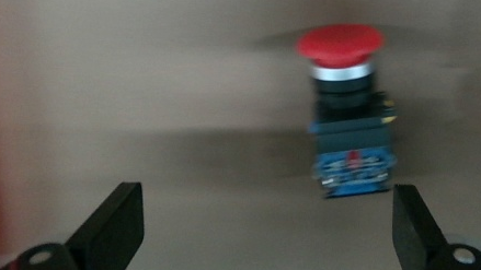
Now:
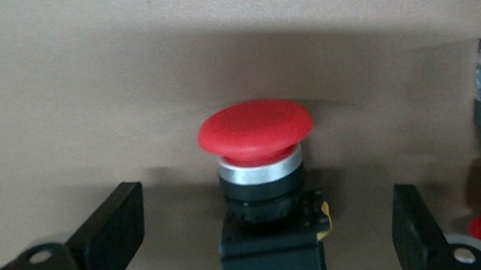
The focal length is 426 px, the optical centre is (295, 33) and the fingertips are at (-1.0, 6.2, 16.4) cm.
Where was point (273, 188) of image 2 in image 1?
[355, 83]
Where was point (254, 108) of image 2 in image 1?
[338, 28]
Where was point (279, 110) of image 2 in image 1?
[358, 29]
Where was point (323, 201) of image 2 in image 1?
[387, 99]
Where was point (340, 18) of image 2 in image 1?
out of view
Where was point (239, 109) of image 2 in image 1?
[323, 30]
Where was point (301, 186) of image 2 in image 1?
[371, 87]
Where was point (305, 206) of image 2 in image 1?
[374, 100]
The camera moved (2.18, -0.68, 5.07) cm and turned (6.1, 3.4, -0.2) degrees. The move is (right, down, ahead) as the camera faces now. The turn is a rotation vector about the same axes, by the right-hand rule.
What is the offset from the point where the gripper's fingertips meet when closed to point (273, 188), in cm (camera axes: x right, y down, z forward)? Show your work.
In image 1: (355, 83)
Lens distortion: small
With the camera's turn undone = (355, 83) rotated by (-6.1, -3.4, 0.2) degrees = (330, 129)
Shift in y = 129 - 188 = -59 px
Pixels from centre = 129 - 33 = 96 px
Depth = (focal length * move down - pixels from centre * move ahead) / shift = (426 * (-0.68) - 96 * 5.07) / (-59) = (-289.68 - 486.72) / (-59) = -776.4 / (-59) = 13.2 cm
Right of the camera = (x - centre x) * depth / focal length = (273 - 295) * 13.2 / 426 = -0.7 cm
Down from the camera = (y - centre y) * depth / focal length = (188 - 33) * 13.2 / 426 = 4.8 cm
Offset = (right, down, depth) - fingertips = (-0.7, 4.8, 13.2) - (-1.0, 6.2, 16.4) = (0.3, -1.4, -3.2) cm
Is that point where the fingertips would close? maybe
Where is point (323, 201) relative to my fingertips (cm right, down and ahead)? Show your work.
In image 1: (387, 99)
Lens distortion: small
With the camera's turn undone = (387, 99) rotated by (-6.1, -3.4, 0.2) degrees = (362, 146)
Shift in y = 146 - 201 = -55 px
Pixels from centre = 146 - 33 = 113 px
Depth = (focal length * move down - pixels from centre * move ahead) / shift = (426 * (-0.68) - 113 * 5.07) / (-55) = (-289.68 - 572.91) / (-55) = -862.59 / (-55) = 15.7 cm
Right of the camera = (x - centre x) * depth / focal length = (323 - 295) * 15.7 / 426 = 1.0 cm
Down from the camera = (y - centre y) * depth / focal length = (201 - 33) * 15.7 / 426 = 6.2 cm
Offset = (right, down, depth) - fingertips = (1.0, 6.2, 15.7) - (-1.0, 6.2, 16.4) = (2.0, 0.0, -0.7) cm
Is that point where the fingertips would close? maybe
